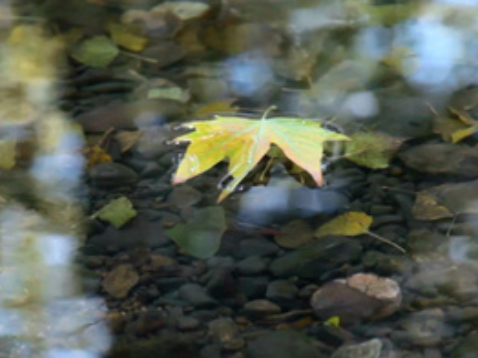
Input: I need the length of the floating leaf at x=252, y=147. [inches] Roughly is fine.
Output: Roughly 6 in.
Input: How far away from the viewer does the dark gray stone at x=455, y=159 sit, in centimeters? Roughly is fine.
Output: Roughly 137 cm.
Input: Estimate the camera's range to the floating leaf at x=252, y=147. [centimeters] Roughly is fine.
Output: It's 135 cm away.
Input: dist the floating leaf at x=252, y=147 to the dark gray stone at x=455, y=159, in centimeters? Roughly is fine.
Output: 19 cm
